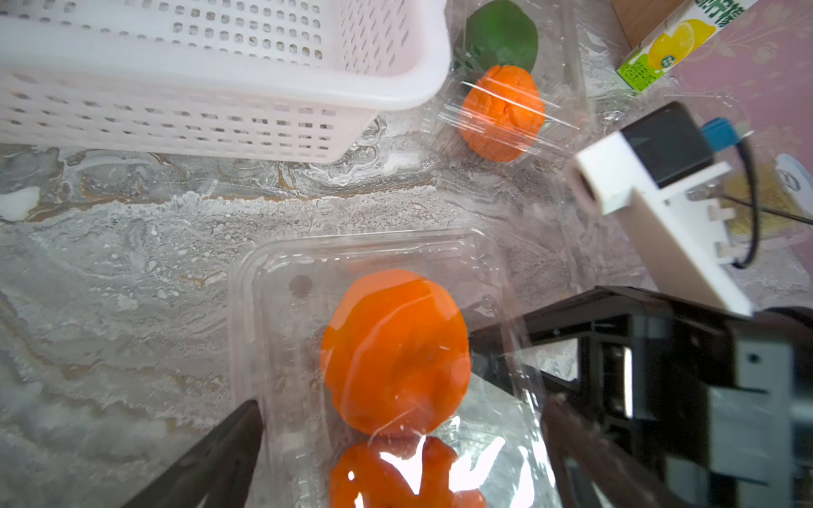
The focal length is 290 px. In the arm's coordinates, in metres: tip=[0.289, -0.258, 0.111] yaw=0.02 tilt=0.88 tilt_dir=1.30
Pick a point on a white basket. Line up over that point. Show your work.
White basket: at (123, 75)
Where the gripper would land: (355, 390)
Offset right in the image ≈ -0.095 m
Offset up in the image ≈ 0.090 m
Image right, in the arm's axes = (cos(yaw), sin(yaw)) = (cos(0.02), sin(0.02)) = (1.000, 0.020)
Image up, in the arm's axes = (-sin(yaw), cos(yaw)) = (-0.020, 1.000)
Move = offset right × image right + offset up × image up = -0.095 × (1.000, 0.020) + 0.090 × (-0.020, 1.000) = (-0.097, 0.088) m
Goal = tip + move = (0.289, -0.258) + (-0.097, 0.088) = (0.192, -0.170) m
Distance to move = √((-0.097)² + 0.088²) = 0.131 m
Lined up already (within 0.02 m)? 0.131 ≥ 0.02, so no
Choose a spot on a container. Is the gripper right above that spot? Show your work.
Container: at (289, 282)
Where the gripper would land: (355, 390)
Offset right in the image ≈ -0.046 m
Offset up in the image ≈ 0.060 m
Image right, in the arm's axes = (cos(yaw), sin(yaw)) = (cos(0.02), sin(0.02)) = (1.000, 0.020)
Image up, in the arm's axes = (-sin(yaw), cos(yaw)) = (-0.020, 1.000)
Move = offset right × image right + offset up × image up = -0.046 × (1.000, 0.020) + 0.060 × (-0.020, 1.000) = (-0.047, 0.059) m
Goal = tip + move = (0.289, -0.258) + (-0.047, 0.059) = (0.242, -0.199) m
Distance to move = √((-0.047)² + 0.059²) = 0.075 m
Lined up (within 0.02 m)? 0.075 ≥ 0.02, so no
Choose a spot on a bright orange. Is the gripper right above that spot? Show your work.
Bright orange: at (509, 124)
Where the gripper would land: (355, 390)
Offset right in the image ≈ 0.094 m
Offset up in the image ≈ 0.171 m
Image right, in the arm's axes = (cos(yaw), sin(yaw)) = (cos(0.02), sin(0.02)) = (1.000, 0.020)
Image up, in the arm's axes = (-sin(yaw), cos(yaw)) = (-0.020, 1.000)
Move = offset right × image right + offset up × image up = 0.094 × (1.000, 0.020) + 0.171 × (-0.020, 1.000) = (0.091, 0.173) m
Goal = tip + move = (0.289, -0.258) + (0.091, 0.173) = (0.380, -0.085) m
Distance to move = √(0.091² + 0.173²) = 0.195 m
Lined up (within 0.02 m)? 0.195 ≥ 0.02, so no
